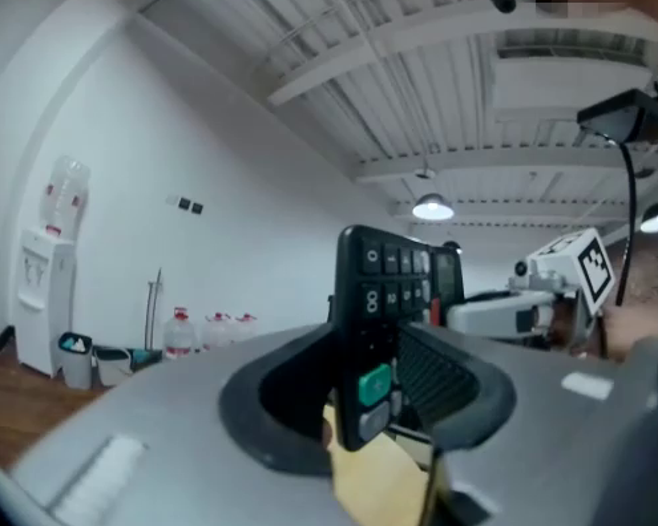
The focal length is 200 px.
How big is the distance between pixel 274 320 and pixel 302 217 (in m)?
1.265

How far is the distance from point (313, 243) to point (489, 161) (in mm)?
2504

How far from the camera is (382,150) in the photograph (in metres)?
2.516

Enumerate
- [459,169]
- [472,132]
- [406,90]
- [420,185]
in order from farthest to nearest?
[420,185] > [459,169] > [472,132] > [406,90]

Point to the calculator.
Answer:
(392,295)

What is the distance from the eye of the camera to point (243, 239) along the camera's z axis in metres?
1.911

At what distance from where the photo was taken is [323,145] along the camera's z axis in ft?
7.799

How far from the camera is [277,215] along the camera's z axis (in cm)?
214.5

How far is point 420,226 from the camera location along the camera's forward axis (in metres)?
5.570

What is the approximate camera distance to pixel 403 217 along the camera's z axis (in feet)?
14.873

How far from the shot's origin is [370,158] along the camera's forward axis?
9.203 feet

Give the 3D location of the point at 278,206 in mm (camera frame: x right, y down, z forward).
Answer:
(-564, -607, 2138)

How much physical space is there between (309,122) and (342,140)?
0.580 meters

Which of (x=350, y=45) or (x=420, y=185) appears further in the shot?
(x=420, y=185)

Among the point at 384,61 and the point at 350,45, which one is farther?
the point at 384,61

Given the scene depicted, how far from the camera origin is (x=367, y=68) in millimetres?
1275

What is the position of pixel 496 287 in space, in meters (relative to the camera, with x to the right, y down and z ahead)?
(4.259, 0.790, 4.166)

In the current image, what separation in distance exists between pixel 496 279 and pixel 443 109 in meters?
4.662
